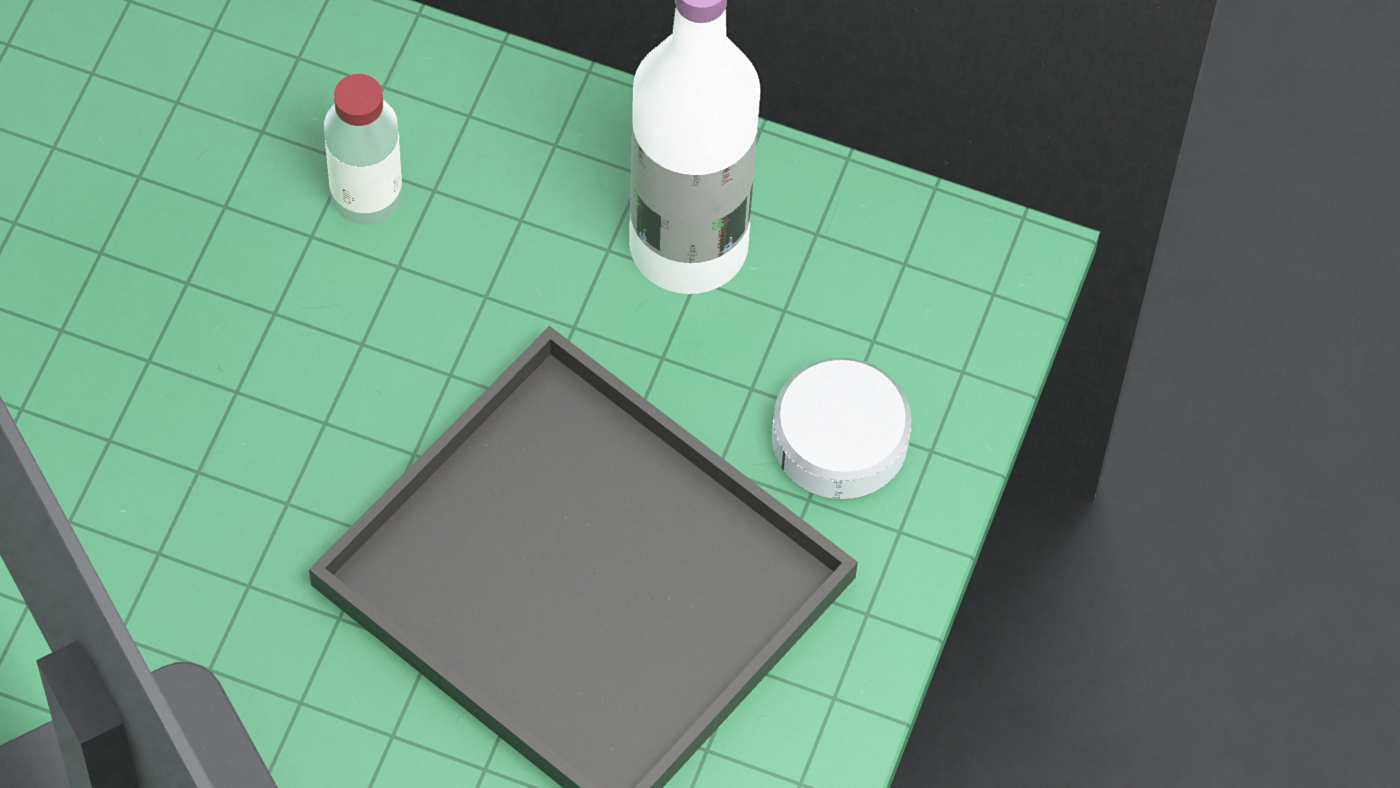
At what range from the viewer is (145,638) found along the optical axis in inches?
103.28

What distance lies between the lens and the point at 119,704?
2287 mm

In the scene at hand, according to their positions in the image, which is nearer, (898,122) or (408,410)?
(408,410)

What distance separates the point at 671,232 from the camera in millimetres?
2676

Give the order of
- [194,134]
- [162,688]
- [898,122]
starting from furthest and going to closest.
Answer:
[898,122] → [194,134] → [162,688]

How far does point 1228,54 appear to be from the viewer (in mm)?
3906

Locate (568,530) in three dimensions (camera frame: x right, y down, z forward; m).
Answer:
(-0.081, 0.084, 2.661)

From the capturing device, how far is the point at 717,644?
2.628 m

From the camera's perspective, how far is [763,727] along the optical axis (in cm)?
260.7

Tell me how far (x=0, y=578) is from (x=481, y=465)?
301mm

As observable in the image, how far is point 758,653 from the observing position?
8.616 ft

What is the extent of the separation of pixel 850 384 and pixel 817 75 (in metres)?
0.632

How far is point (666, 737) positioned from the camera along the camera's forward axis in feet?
8.529

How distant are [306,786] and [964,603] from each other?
1.163m

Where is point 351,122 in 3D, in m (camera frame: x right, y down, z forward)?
(-0.214, -0.167, 2.663)

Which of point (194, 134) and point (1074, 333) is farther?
point (1074, 333)
